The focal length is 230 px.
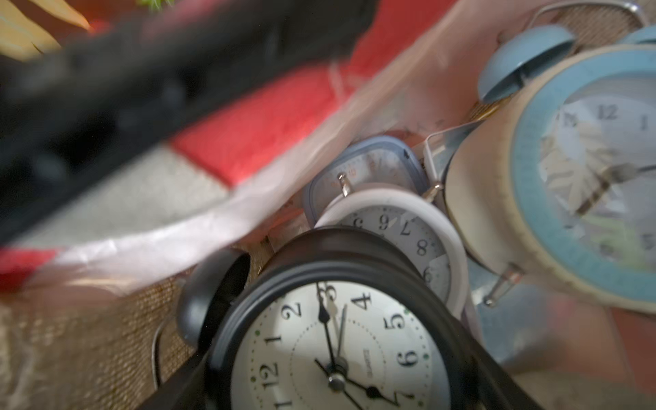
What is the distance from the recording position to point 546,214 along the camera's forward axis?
2.82 inches

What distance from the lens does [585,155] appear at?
0.078 m

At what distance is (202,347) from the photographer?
0.261 ft

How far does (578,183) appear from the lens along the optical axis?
0.078 metres

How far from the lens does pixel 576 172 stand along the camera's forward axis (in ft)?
0.255

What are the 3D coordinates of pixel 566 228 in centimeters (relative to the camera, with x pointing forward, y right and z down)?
(7.3, 7.6, 0.7)

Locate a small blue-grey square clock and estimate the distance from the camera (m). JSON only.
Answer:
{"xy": [369, 166], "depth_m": 0.162}

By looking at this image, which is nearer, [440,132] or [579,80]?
[579,80]

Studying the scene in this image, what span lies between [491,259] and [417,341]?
0.194 ft

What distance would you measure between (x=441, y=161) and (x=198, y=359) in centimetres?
13.7

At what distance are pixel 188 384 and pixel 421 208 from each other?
0.105m

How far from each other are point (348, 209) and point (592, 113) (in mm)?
92

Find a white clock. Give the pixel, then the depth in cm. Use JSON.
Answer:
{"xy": [401, 231], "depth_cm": 11.6}

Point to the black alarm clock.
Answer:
[337,355]

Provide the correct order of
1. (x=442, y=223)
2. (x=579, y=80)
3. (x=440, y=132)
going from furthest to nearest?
(x=440, y=132), (x=442, y=223), (x=579, y=80)

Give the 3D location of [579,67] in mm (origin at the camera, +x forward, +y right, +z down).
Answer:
(73, 80, -41)

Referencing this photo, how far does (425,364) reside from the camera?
0.067m

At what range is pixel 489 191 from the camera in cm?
8.4

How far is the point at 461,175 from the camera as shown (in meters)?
0.106

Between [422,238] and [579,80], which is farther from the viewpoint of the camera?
[422,238]
